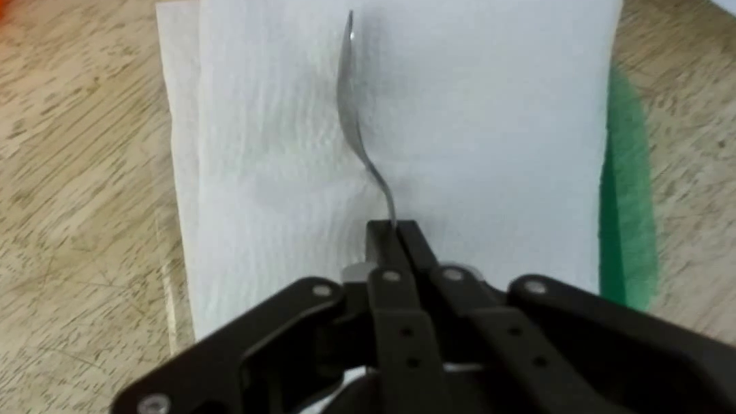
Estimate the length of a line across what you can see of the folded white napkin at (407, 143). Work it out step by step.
Real size ≈ 15.5 cm
Opposite edges: (172, 142), (605, 144)
Apparent size = √((605 − 172)² + (144 − 142)²) = 433 px
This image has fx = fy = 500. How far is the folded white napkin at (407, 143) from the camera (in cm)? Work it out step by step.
Depth = focal length × real size ÷ apparent size = 500 × 15.5 ÷ 433 = 17.9 cm
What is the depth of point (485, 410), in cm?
8.6
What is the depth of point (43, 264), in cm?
17.8
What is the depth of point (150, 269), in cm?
18.0
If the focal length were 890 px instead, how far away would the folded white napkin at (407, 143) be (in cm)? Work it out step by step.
Depth = focal length × real size ÷ apparent size = 890 × 15.5 ÷ 433 = 31.9 cm
